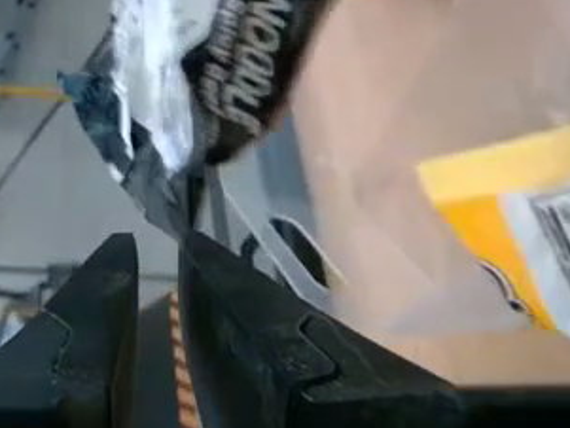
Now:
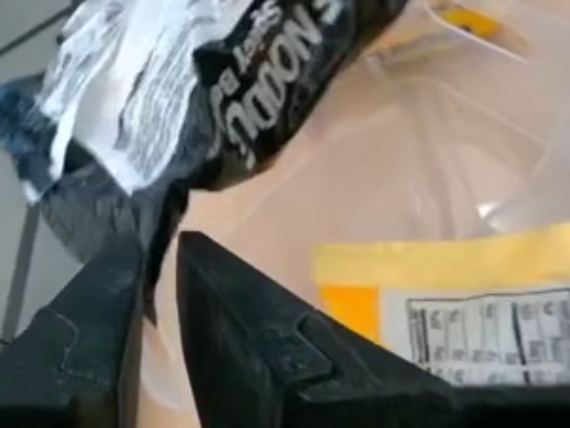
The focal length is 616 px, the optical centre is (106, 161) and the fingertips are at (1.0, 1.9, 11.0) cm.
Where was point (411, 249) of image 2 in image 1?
[519, 148]
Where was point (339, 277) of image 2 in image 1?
[453, 193]
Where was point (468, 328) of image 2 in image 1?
out of view
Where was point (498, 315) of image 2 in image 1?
out of view
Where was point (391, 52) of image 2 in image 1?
out of view
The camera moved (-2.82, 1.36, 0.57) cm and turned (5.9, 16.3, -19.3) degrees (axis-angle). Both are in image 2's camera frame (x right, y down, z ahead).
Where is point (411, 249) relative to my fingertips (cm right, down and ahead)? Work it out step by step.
Same point in image 1: (519, 148)
Lens distortion: small
Corrected for the turn = (519, 148) rotated by (-5.9, -16.3, 19.3) degrees = (281, 303)
Shift in x = 281 - 411 = -130 px
Pixels from centre = 281 - 106 = 175 px
Depth = (focal length * move right - pixels from centre * move ahead) / shift = (616 * (-2.82) - 175 * 0.57) / (-130) = (-1737.12 - 99.75) / (-130) = -1836.87 / (-130) = 14.1 cm
Right of the camera = (x - centre x) * depth / focal length = (411 - 106) * 14.1 / 616 = 7.0 cm
Down from the camera = (y - centre y) * depth / focal length = (249 - 161) * 14.1 / 616 = 2.0 cm
Offset = (right, down, depth) - fingertips = (7.0, 2.0, 14.1) - (1.0, 1.9, 11.0) = (6.0, 0.1, 3.1) cm
Would closing now pinch that exact spot? no
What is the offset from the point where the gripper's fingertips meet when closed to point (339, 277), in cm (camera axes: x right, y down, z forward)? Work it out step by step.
Same point in image 1: (453, 193)
Lens distortion: small
Corrected for the turn = (453, 193) rotated by (-5.9, -16.3, 19.3) degrees = (220, 326)
Shift in x = 220 - 339 = -119 px
Pixels from centre = 220 - 106 = 114 px
Depth = (focal length * move right - pixels from centre * move ahead) / shift = (616 * (-2.82) - 114 * 0.57) / (-119) = (-1737.12 - 64.98) / (-119) = -1802.1 / (-119) = 15.1 cm
Right of the camera = (x - centre x) * depth / focal length = (339 - 106) * 15.1 / 616 = 5.7 cm
Down from the camera = (y - centre y) * depth / focal length = (277 - 161) * 15.1 / 616 = 2.8 cm
Offset = (right, down, depth) - fingertips = (5.7, 2.8, 15.1) - (1.0, 1.9, 11.0) = (4.7, 0.9, 4.1) cm
Would closing now pinch that exact spot? no
